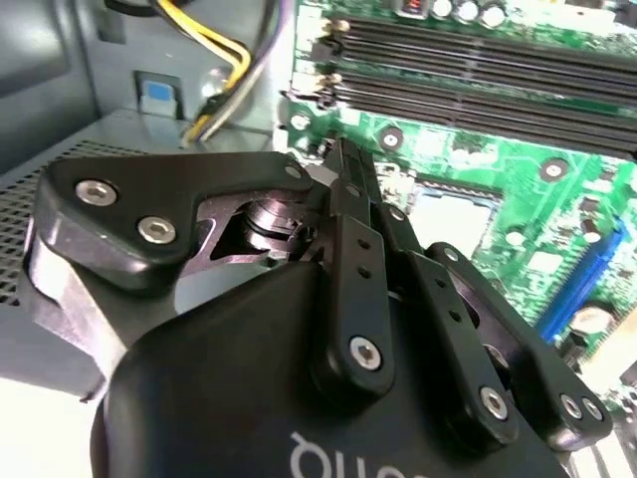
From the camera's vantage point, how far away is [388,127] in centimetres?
18.2

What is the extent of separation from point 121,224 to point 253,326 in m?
0.030

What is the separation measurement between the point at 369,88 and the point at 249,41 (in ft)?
0.201

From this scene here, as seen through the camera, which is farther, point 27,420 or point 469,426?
point 27,420

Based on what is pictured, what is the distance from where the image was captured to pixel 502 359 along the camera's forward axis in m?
0.108

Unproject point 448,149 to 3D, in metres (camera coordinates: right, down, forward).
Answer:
(0.061, -0.041, 0.183)

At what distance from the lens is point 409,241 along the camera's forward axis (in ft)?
0.417

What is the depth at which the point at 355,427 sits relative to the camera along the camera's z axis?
0.064m

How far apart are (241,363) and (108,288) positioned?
0.029m

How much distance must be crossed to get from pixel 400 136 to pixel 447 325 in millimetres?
117

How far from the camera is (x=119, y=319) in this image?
6.8 centimetres

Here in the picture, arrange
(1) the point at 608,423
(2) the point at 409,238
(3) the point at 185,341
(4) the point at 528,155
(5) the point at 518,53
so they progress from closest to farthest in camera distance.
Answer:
(3) the point at 185,341 → (1) the point at 608,423 → (2) the point at 409,238 → (5) the point at 518,53 → (4) the point at 528,155

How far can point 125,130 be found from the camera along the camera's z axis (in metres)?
0.193

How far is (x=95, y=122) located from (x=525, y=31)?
0.197 meters

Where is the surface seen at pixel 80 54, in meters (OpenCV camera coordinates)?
(-0.118, -0.092, 0.195)

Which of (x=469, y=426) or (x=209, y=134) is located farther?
(x=209, y=134)

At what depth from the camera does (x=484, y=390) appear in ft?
0.243

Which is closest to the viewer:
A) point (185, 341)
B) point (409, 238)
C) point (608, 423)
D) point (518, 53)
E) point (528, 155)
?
point (185, 341)

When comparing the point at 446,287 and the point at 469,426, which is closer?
the point at 469,426

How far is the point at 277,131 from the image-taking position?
0.670 ft

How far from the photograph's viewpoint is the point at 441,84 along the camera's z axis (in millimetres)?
166

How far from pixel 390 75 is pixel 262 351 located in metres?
0.140

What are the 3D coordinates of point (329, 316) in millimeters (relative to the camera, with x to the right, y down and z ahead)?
(3, 15, 74)
